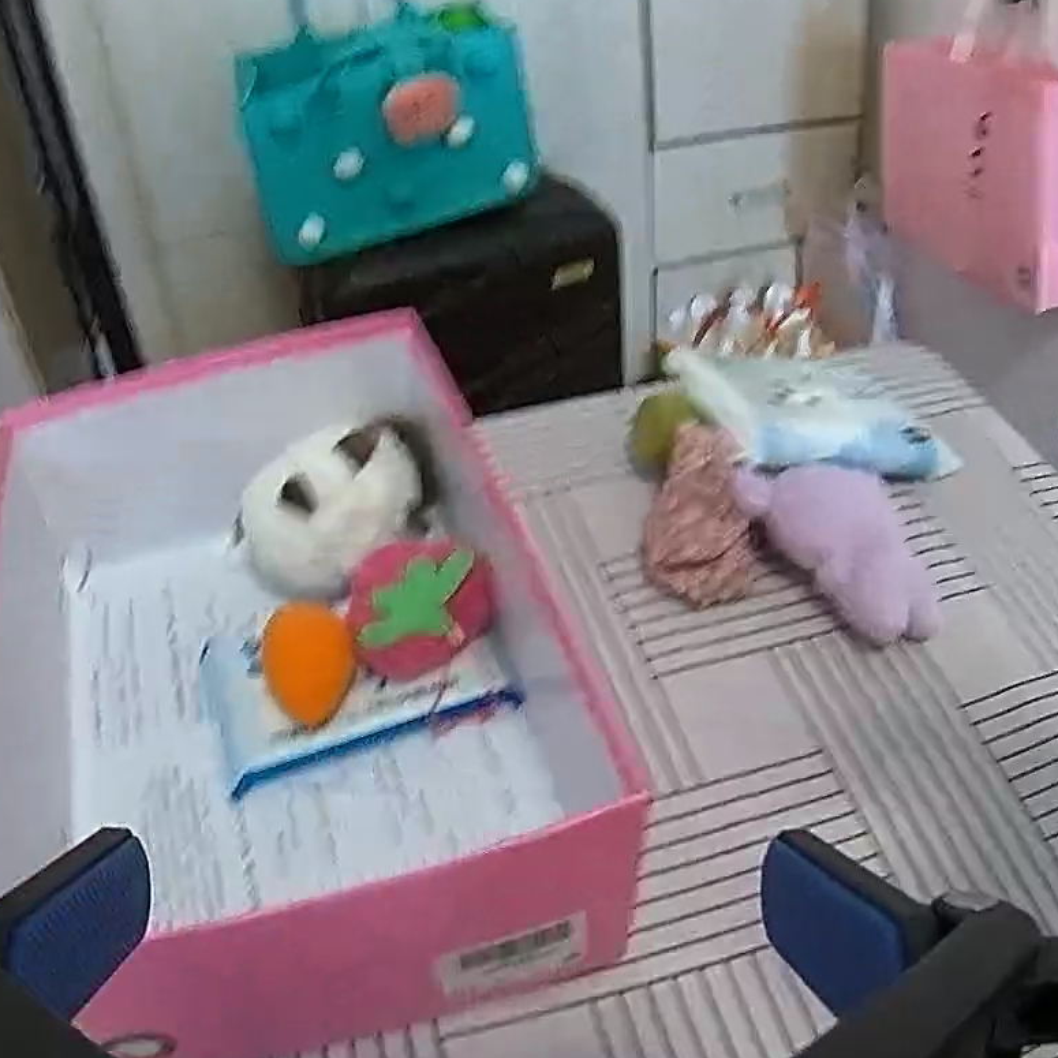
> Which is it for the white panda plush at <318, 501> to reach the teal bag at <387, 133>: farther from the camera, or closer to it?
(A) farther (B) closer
(A) farther
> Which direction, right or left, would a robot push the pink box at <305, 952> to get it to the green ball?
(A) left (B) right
(B) right
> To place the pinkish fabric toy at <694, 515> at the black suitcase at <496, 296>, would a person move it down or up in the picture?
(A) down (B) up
(B) up
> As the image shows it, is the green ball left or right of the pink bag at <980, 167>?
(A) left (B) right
(A) left
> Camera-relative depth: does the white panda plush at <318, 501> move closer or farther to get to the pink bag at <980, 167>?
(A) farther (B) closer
(A) farther
